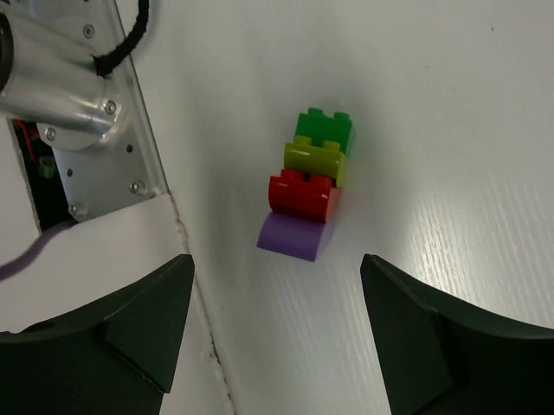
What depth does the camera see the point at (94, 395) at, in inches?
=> 2.7in
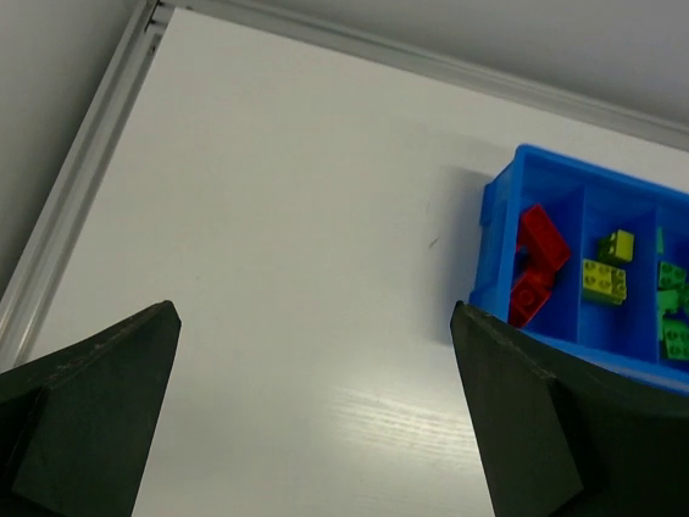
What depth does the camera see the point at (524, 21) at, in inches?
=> 21.7in
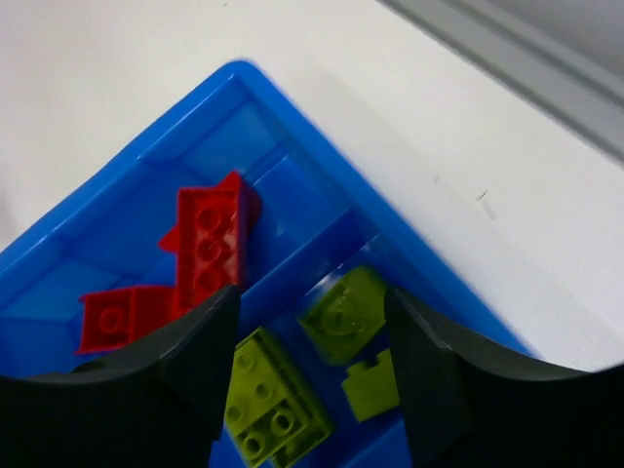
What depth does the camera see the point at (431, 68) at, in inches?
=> 10.0in
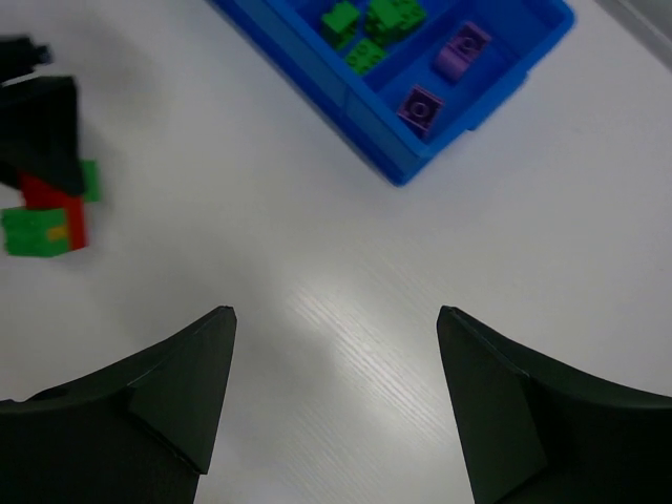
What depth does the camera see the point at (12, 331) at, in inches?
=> 13.1in
